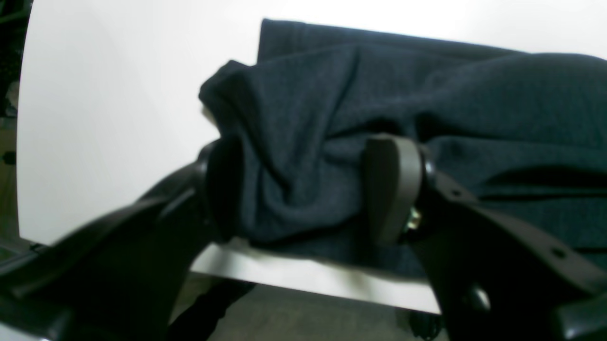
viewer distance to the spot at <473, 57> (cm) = 12.9
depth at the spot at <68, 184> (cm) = 17.0
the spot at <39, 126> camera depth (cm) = 17.1
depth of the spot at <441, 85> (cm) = 12.8
